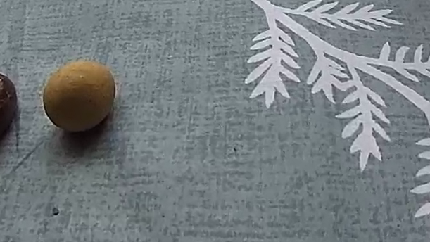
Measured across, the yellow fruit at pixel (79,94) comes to 0.028 metres.
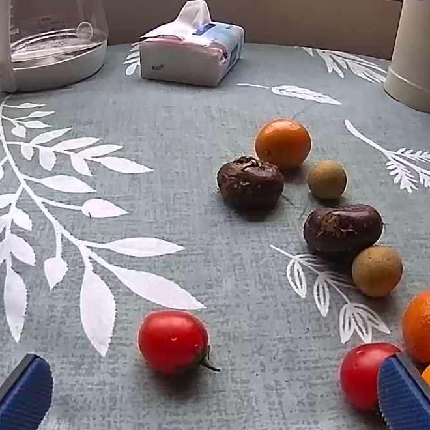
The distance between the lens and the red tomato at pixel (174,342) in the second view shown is 0.147 metres.
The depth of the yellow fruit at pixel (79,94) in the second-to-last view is 0.148 metres.
